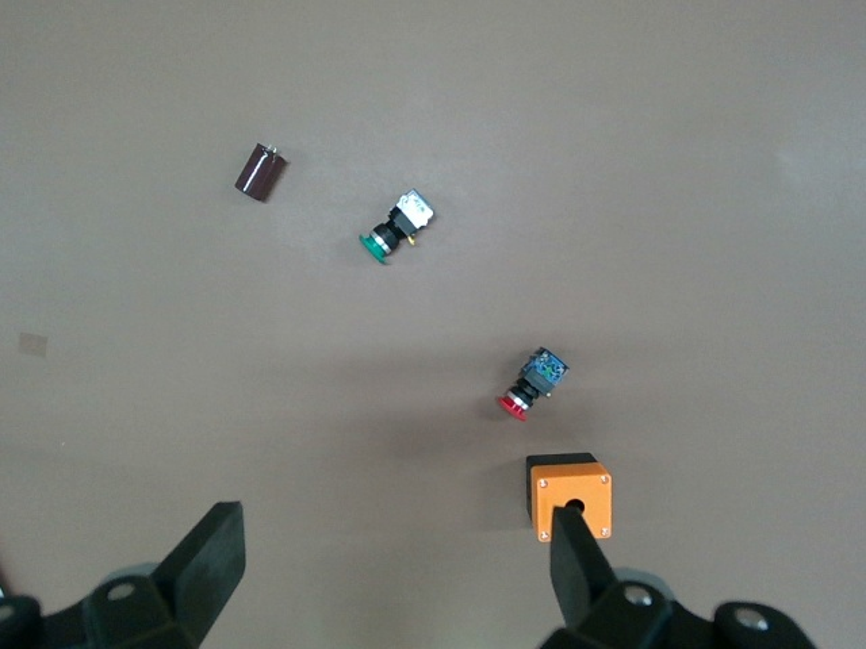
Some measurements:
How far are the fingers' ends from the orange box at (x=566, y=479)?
roughly 41.7 cm
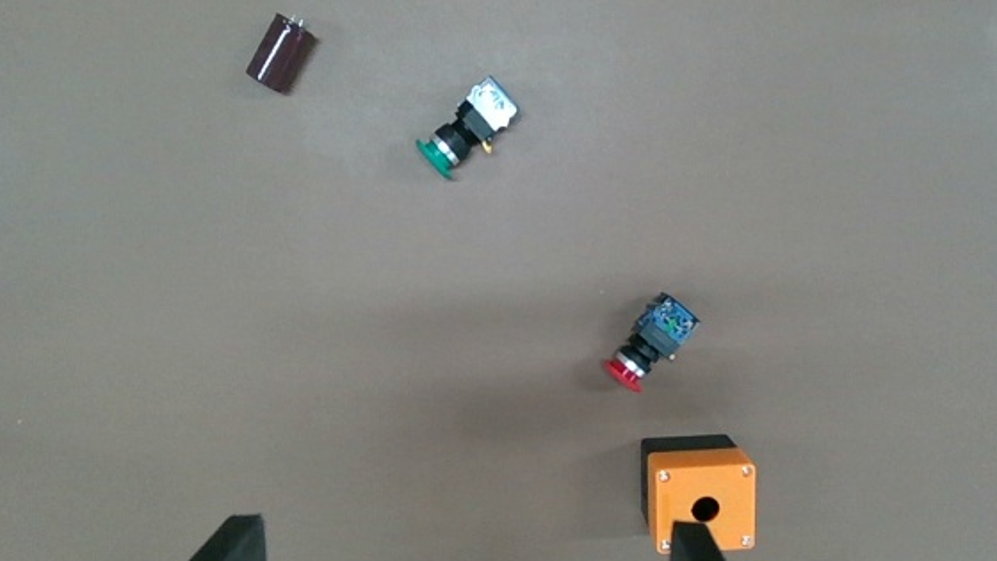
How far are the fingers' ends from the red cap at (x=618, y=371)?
roughly 40.2 cm
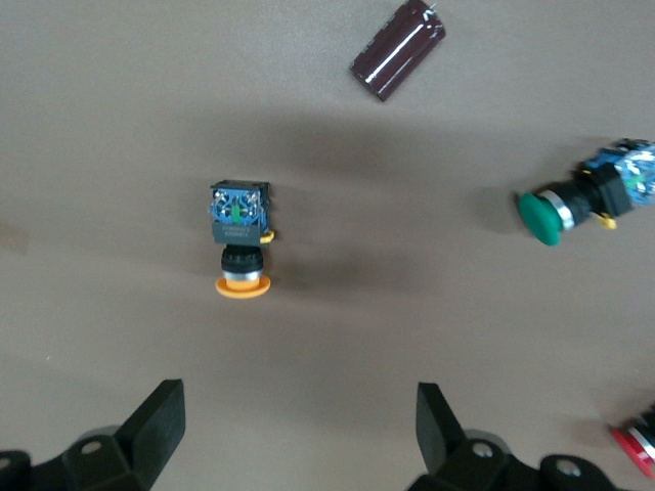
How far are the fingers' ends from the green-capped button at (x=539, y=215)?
roughly 18.7 cm
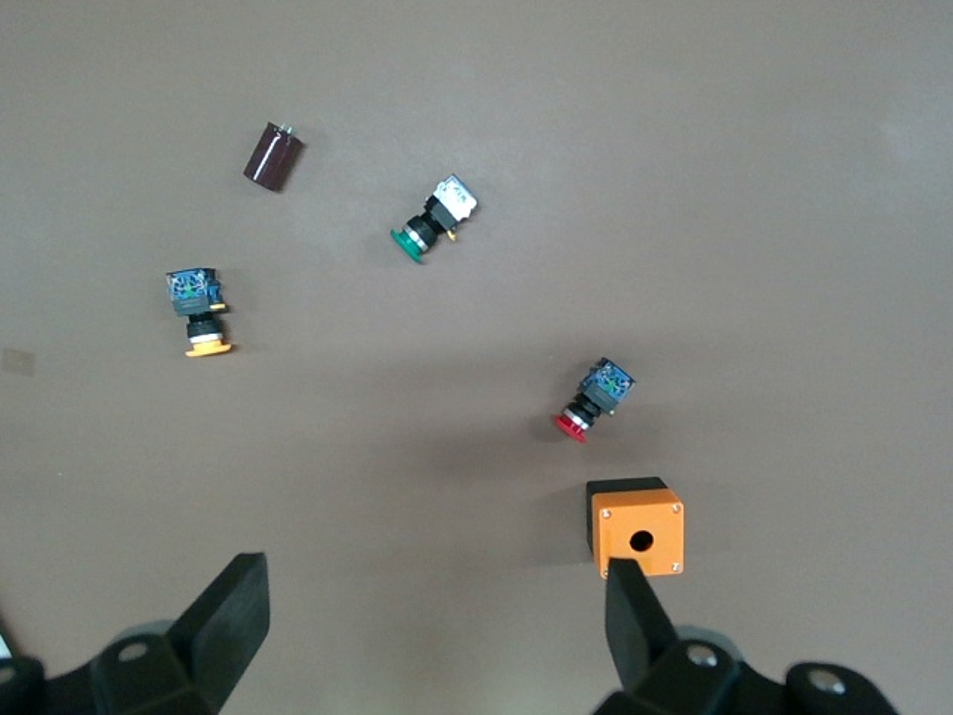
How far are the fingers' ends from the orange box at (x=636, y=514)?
roughly 39.9 cm
